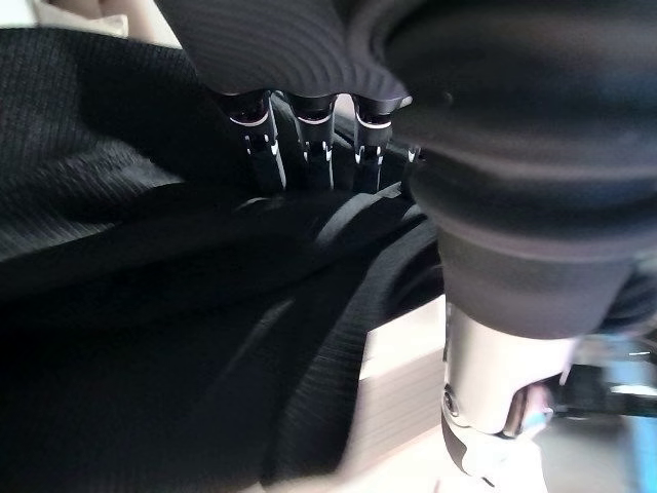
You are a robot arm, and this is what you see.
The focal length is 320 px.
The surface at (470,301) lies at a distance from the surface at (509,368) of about 32 millimetres.
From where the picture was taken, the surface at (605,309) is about 80 millimetres away.
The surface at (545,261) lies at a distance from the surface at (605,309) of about 31 millimetres.
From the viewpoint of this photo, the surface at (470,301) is 90 millimetres away.
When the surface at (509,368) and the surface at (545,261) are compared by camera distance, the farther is the surface at (509,368).
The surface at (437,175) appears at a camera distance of 64 millimetres.
